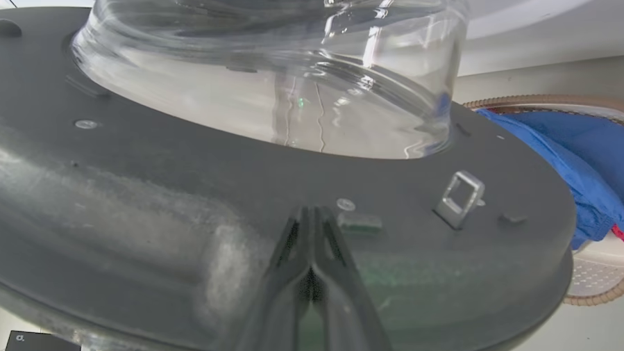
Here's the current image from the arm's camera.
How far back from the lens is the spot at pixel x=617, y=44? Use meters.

0.400 m.

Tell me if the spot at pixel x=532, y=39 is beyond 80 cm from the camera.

No.

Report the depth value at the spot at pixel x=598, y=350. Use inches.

19.2 in.

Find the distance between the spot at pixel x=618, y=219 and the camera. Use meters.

0.399 m.

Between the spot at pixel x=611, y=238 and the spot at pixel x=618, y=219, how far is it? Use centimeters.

6.0 cm.

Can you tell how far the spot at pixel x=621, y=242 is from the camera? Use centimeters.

42.6 cm.

